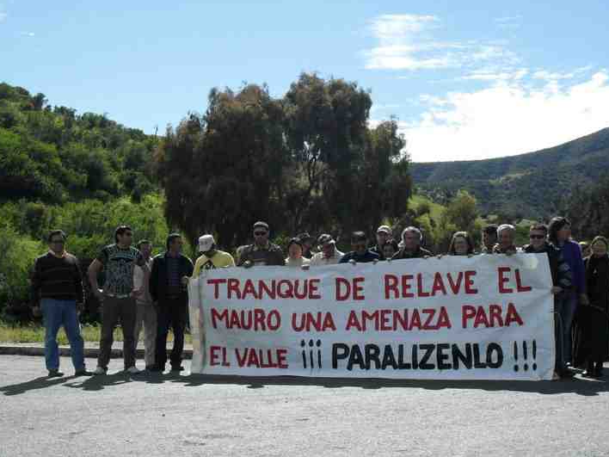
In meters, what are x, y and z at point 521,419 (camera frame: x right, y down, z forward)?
(1.87, 1.65, 7.20)

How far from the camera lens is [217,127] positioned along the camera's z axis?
49.0 metres

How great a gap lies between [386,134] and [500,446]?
4746cm

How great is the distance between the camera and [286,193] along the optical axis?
165ft

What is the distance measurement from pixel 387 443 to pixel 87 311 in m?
21.6

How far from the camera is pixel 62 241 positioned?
459 inches

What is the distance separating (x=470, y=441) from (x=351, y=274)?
15.7 ft

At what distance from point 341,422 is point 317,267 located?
160 inches

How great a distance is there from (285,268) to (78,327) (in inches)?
123

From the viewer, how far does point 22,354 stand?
594 inches

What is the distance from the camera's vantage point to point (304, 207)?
51188mm

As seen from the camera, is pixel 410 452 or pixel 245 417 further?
pixel 245 417

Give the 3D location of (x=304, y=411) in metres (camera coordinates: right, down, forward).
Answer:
(0.00, 1.73, 7.87)

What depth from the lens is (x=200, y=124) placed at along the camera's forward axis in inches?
1978

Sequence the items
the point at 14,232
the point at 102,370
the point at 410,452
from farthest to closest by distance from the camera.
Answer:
1. the point at 14,232
2. the point at 102,370
3. the point at 410,452

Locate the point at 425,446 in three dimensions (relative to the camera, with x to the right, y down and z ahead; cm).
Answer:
(90, 163, 624)

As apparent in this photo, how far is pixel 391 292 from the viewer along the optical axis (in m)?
10.7

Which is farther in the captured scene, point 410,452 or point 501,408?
point 501,408

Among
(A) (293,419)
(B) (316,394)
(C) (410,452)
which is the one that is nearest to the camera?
(C) (410,452)

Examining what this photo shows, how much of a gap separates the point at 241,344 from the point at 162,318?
1.28m

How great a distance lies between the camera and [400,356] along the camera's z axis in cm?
1042

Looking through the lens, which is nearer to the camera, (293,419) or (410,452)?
(410,452)

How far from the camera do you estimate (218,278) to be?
11.7 metres
